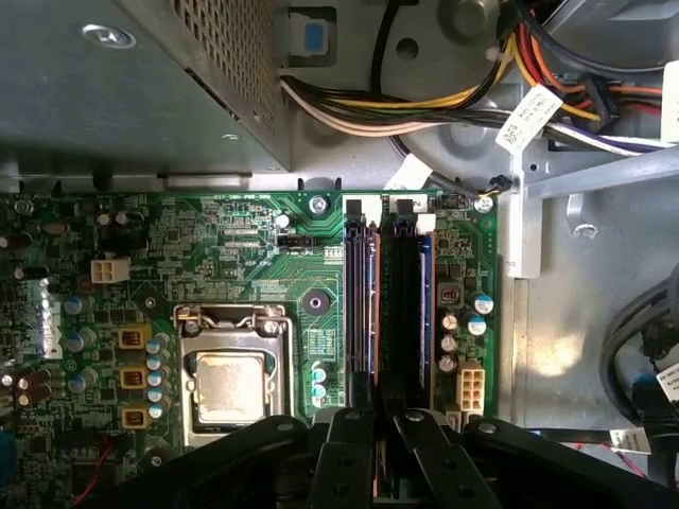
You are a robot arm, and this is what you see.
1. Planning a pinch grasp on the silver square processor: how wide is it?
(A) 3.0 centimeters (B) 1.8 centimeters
(A) 3.0 centimeters
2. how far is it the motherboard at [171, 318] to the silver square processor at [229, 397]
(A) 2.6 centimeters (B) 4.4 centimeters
(B) 4.4 centimeters
